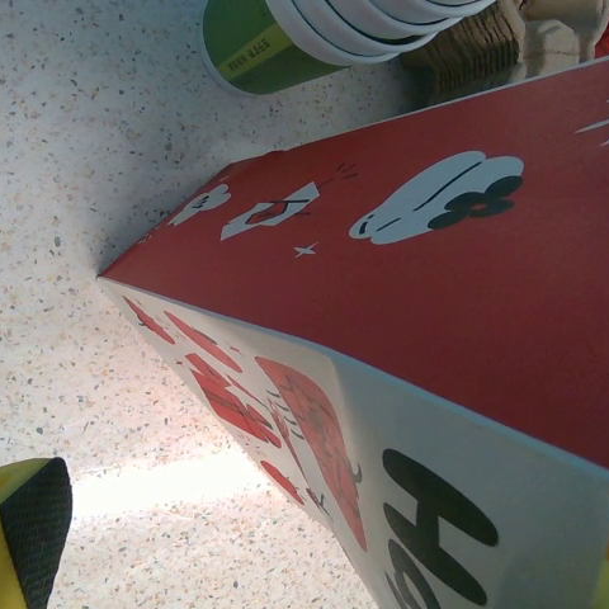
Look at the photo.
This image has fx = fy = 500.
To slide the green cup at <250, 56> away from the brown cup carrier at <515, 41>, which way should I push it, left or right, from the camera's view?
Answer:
left
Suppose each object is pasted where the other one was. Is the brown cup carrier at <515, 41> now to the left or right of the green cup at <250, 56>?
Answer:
left
